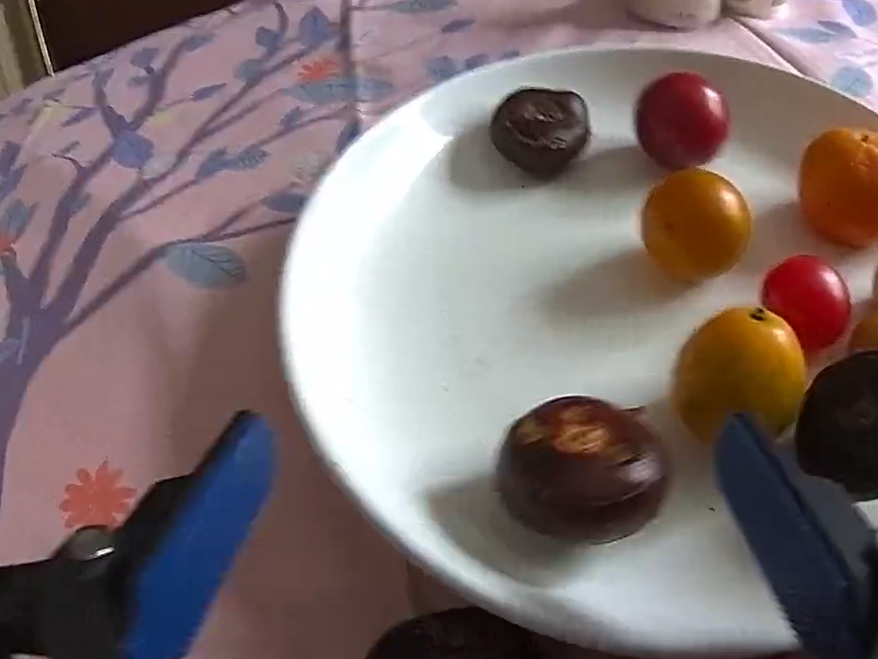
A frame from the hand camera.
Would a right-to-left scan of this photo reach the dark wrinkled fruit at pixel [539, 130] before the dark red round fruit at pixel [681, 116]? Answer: no
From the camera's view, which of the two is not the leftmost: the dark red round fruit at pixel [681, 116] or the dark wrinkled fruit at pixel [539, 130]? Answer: the dark red round fruit
